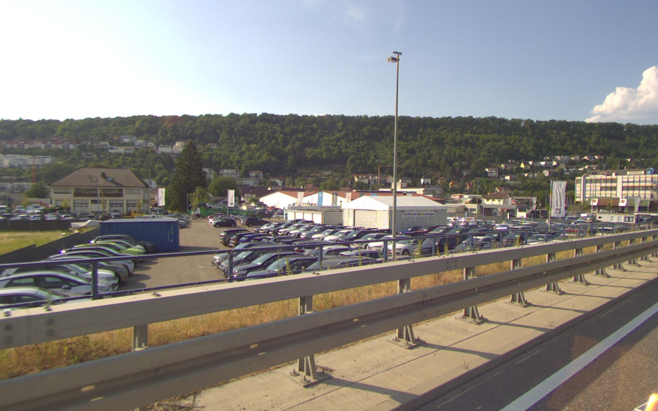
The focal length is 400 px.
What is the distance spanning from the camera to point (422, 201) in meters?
58.4

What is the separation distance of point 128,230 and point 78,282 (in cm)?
1962

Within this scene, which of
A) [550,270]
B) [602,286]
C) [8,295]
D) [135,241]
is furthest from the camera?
[135,241]

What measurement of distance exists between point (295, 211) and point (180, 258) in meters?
43.2

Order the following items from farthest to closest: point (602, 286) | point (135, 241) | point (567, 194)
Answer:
point (567, 194) → point (135, 241) → point (602, 286)

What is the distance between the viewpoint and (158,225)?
3397 cm

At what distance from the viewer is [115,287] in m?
17.6

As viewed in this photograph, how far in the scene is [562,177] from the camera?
152 ft

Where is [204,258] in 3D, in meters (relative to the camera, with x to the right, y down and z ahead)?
(-9.07, 3.71, 29.22)

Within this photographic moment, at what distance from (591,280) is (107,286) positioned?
1584 cm

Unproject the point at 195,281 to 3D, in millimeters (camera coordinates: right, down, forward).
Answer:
(-6770, 3731, 20389)

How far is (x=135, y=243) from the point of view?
31177 millimetres

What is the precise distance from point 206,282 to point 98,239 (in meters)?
15.2

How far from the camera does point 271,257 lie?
782 inches

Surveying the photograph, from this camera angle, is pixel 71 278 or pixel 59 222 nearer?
pixel 71 278

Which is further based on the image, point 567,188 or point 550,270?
point 567,188

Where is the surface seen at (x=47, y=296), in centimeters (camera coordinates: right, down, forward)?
(-873, 270, 1235)

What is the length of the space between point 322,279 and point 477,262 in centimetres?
1055

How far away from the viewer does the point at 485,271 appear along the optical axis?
8.41 m

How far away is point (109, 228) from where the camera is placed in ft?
107

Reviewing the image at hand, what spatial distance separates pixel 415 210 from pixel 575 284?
4907 centimetres

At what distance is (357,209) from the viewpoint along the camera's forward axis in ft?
193

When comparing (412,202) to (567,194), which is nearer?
(567,194)
